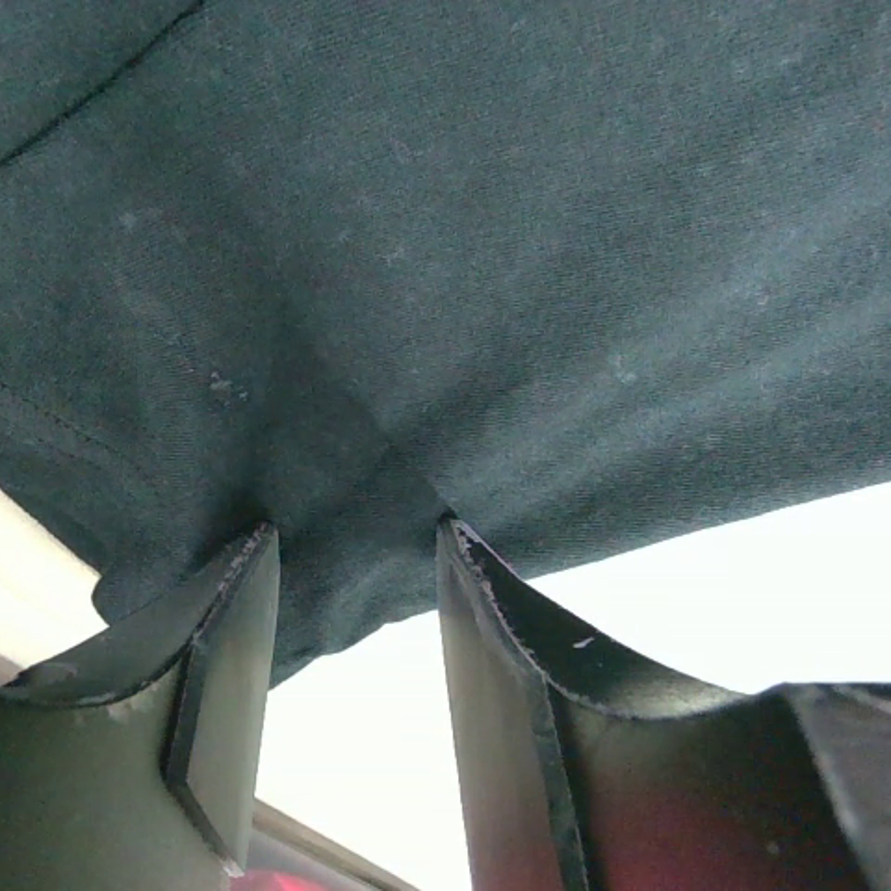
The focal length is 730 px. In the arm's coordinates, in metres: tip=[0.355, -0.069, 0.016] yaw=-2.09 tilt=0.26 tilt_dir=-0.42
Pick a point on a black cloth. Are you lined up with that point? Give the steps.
Black cloth: pixel (567, 273)
Spot straight below the gripper: (355, 539)
Error right in the image ≈ 0.034 m
Error up in the image ≈ 0.060 m
Image right, in the arm's axes = (cos(yaw), sin(yaw)) = (cos(-2.09), sin(-2.09)) = (-0.496, -0.868)
Image up, in the arm's axes = (-sin(yaw), cos(yaw)) = (0.868, -0.496)
Move = error right * image right + error up * image up = 0.034 * (-0.496, -0.868) + 0.060 * (0.868, -0.496) = (0.035, -0.059) m
New position = tip + move = (0.355, -0.069) + (0.035, -0.059) = (0.390, -0.128) m
Length of the move = sqrt(0.035^2 + (-0.059)^2) = 0.069 m
Lined up (within 0.02 m)? 0.069 >= 0.02, so no
